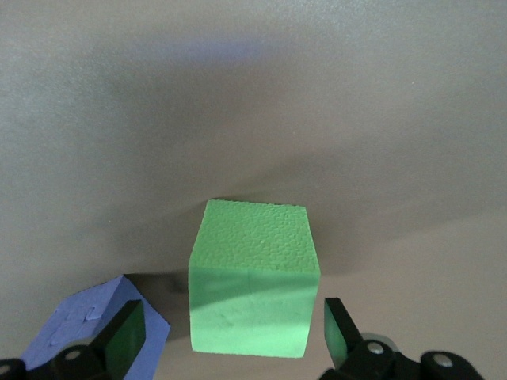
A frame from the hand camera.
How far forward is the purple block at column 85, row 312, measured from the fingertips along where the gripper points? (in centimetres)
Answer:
3.3 centimetres
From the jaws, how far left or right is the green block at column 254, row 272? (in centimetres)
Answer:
right by 1.0 centimetres
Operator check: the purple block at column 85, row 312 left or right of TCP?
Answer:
left
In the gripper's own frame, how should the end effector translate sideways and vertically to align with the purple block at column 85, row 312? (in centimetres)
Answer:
left by 10.0 centimetres, down by 2.3 centimetres
